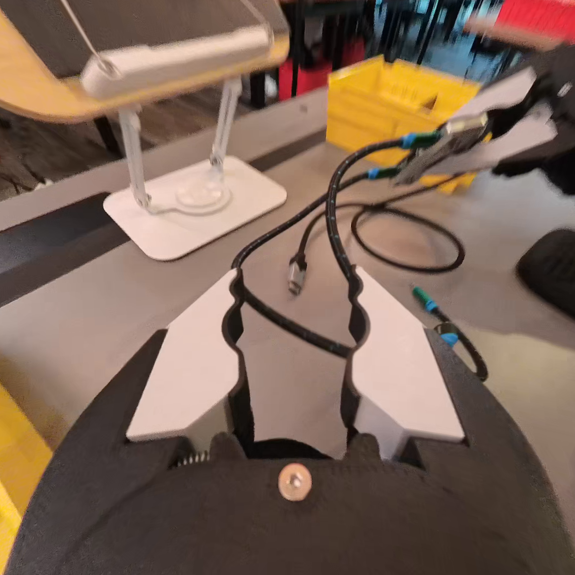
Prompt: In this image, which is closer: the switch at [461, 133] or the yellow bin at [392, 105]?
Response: The switch is closer.

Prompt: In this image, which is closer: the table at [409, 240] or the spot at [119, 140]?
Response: The table at [409, 240] is closer.

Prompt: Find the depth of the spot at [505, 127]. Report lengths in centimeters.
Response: About 27.0 centimeters from the camera.

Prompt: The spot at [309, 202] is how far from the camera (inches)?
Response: 16.7 inches from the camera.

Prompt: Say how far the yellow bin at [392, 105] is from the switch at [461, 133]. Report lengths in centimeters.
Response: approx 26.2 centimeters

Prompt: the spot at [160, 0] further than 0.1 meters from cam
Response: yes

